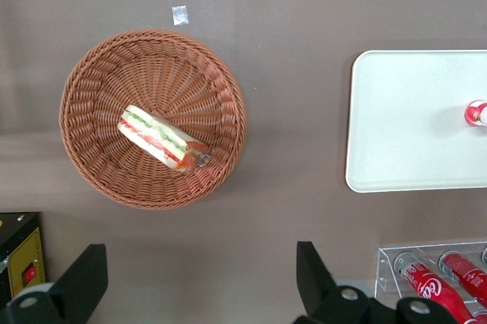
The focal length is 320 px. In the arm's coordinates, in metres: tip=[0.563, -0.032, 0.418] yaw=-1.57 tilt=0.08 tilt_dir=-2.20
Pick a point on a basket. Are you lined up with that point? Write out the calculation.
Basket: at (105, 76)
Going straight down, the gripper lands at: (200, 110)
Error right in the image ≈ -0.155 m
Error up in the image ≈ 0.062 m
Image right, in the arm's axes = (cos(yaw), sin(yaw)) = (cos(-1.57), sin(-1.57)) = (0.001, -1.000)
Image up, in the arm's axes = (-sin(yaw), cos(yaw)) = (1.000, 0.001)
Move = error right × image right + error up × image up = -0.155 × (0.001, -1.000) + 0.062 × (1.000, 0.001) = (0.062, 0.155) m
Target = tip + move = (0.563, -0.032) + (0.062, 0.155) = (0.625, 0.123) m
Length of the move = √(0.062² + 0.155²) = 0.167 m
Lined up (within 0.02 m)? 0.167 ≥ 0.02, so no
